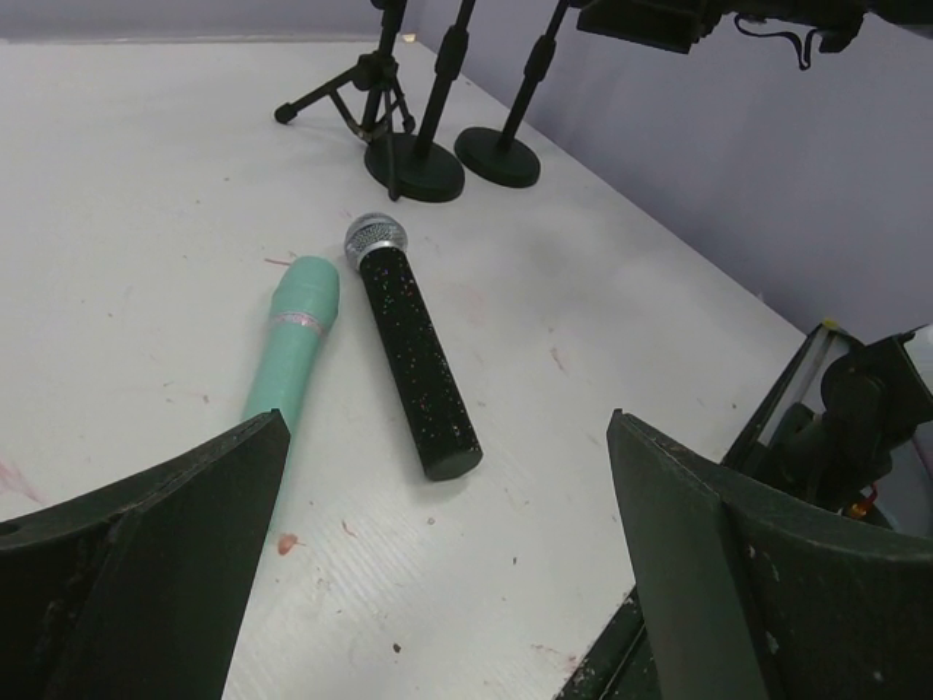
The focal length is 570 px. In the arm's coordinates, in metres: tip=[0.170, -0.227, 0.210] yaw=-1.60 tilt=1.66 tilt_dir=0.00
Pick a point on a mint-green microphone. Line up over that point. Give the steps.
Mint-green microphone: pixel (302, 314)
Where the gripper would land: (323, 662)
Offset right in the picture ~ -0.056 m
Offset up in the picture ~ 0.192 m
Picture right, in the arm's axes = (cos(yaw), sin(yaw)) = (cos(-1.60), sin(-1.60)) = (-0.029, -1.000)
Picture up, in the arm's axes = (-sin(yaw), cos(yaw)) = (1.000, -0.029)
Move = offset right * picture right + offset up * picture up = -0.056 * (-0.029, -1.000) + 0.192 * (1.000, -0.029) = (0.194, 0.050) m
Target = tip + move = (0.170, -0.227) + (0.194, 0.050) = (0.364, -0.177) m
Distance to move = sqrt(0.194**2 + 0.050**2) = 0.200 m
Lined up to begin with (within 0.02 m)? 0.200 >= 0.02, so no
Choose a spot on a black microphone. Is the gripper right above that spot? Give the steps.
Black microphone: pixel (376, 239)
Where the gripper would land: (323, 662)
Offset right in the picture ~ -0.018 m, after correcting for the viewing angle (in raw pixels, the point is right of the landing spot)
Offset up in the picture ~ 0.289 m
Picture right, in the arm's axes = (cos(yaw), sin(yaw)) = (cos(-1.60), sin(-1.60)) = (-0.029, -1.000)
Picture up, in the arm's axes = (-sin(yaw), cos(yaw)) = (1.000, -0.029)
Move = offset right * picture right + offset up * picture up = -0.018 * (-0.029, -1.000) + 0.289 * (1.000, -0.029) = (0.290, 0.010) m
Target = tip + move = (0.170, -0.227) + (0.290, 0.010) = (0.460, -0.217) m
Distance to move = sqrt(0.290**2 + 0.010**2) = 0.290 m
Lined up (within 0.02 m)? 0.290 >= 0.02, so no
